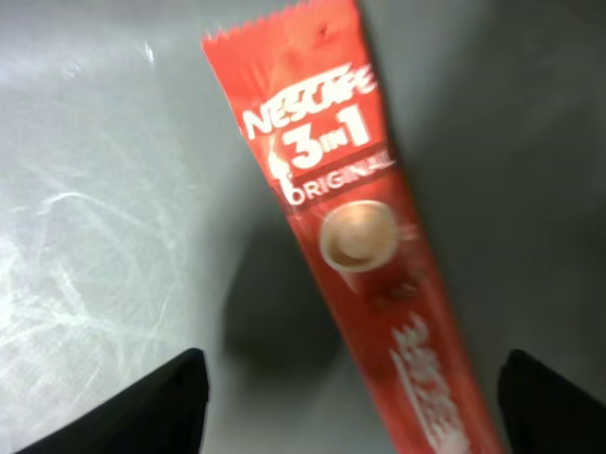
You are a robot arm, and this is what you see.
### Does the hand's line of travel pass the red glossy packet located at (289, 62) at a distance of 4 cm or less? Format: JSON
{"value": false}

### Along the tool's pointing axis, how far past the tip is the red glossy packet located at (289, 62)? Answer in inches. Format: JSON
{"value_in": 1.0}

